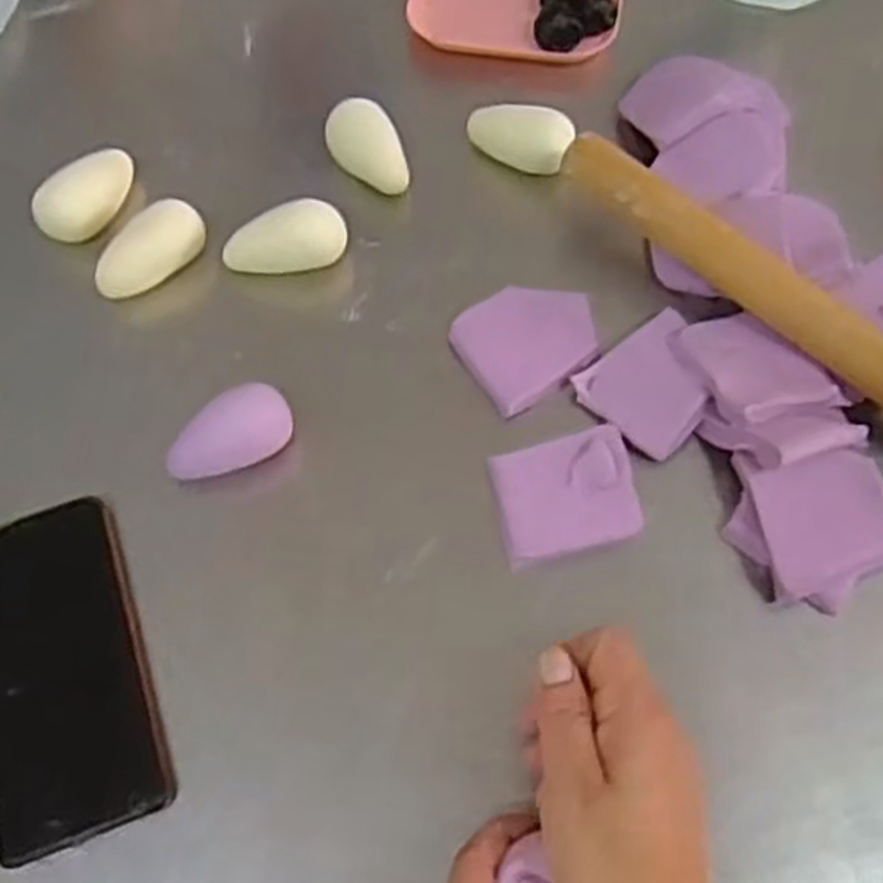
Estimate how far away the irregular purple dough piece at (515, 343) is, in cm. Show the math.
Opposite edges: (474, 377), (585, 294)
True size ≈ 7.7 cm
Apparent size = √((585 − 474)² + (377 − 294)²) = 139 px
Focal length ≈ 980 px
Depth = focal length × true size / apparent size = 980 × 7.7 / 139 = 54.3 cm
